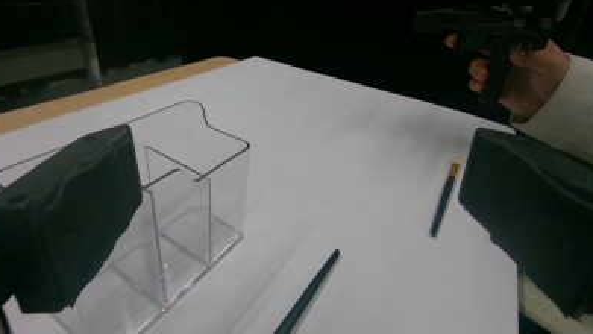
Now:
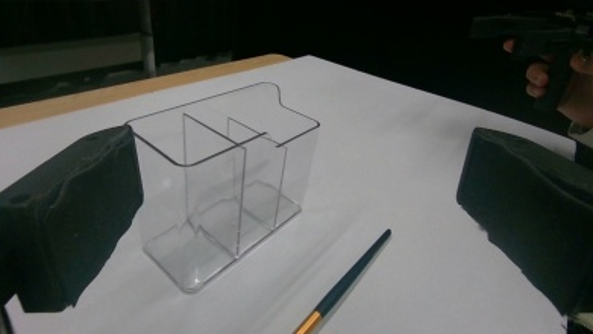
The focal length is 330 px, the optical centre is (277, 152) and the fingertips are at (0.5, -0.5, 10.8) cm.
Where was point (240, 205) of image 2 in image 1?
[158, 249]
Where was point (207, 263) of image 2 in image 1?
[134, 316]
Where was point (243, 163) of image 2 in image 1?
[152, 207]
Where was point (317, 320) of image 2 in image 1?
out of view
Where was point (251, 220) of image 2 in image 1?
[184, 257]
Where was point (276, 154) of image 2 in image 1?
[197, 187]
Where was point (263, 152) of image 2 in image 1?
[178, 189]
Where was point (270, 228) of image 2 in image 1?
[206, 264]
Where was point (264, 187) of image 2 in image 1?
[197, 216]
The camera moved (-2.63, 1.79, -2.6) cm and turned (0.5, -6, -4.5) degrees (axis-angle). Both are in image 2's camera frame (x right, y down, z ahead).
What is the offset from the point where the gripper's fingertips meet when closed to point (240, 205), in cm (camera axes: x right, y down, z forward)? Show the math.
Match in image 1: (158, 249)
Lens distortion: small
Corrected for the turn = (158, 249) rotated by (-0.5, 6, 4.5) degrees = (188, 241)
Shift in x = 188 - 240 = -52 px
Pixels from centre = 188 - 277 = -89 px
Depth = (focal length * move right - pixels from centre * move ahead) / shift = (330 * (-2.63) - (-89) * (-2.6)) / (-52) = (-867.9 - 231.4) / (-52) = -1099.3 / (-52) = 21.1 cm
Right of the camera = (x - centre x) * depth / focal length = (240 - 277) * 21.1 / 330 = -2.4 cm
Down from the camera = (y - centre y) * depth / focal length = (205 - 152) * 21.1 / 330 = 3.4 cm
Offset = (right, down, depth) - fingertips = (-2.4, 3.4, 21.1) - (0.5, -0.5, 10.8) = (-2.9, 3.9, 10.3) cm
Would closing now pinch that exact spot? no
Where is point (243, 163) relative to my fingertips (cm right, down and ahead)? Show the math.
Match in image 1: (152, 207)
Lens distortion: small
Corrected for the turn = (152, 207) rotated by (-0.5, 6, 4.5) degrees = (186, 200)
Shift in x = 186 - 243 = -57 px
Pixels from centre = 186 - 277 = -91 px
Depth = (focal length * move right - pixels from centre * move ahead) / shift = (330 * (-2.63) - (-91) * (-2.6)) / (-57) = (-867.9 - 236.6) / (-57) = -1104.5 / (-57) = 19.4 cm
Right of the camera = (x - centre x) * depth / focal length = (243 - 277) * 19.4 / 330 = -2.0 cm
Down from the camera = (y - centre y) * depth / focal length = (163 - 152) * 19.4 / 330 = 0.6 cm
Offset = (right, down, depth) - fingertips = (-2.0, 0.6, 19.4) - (0.5, -0.5, 10.8) = (-2.5, 1.1, 8.6) cm
Would closing now pinch that exact spot? no
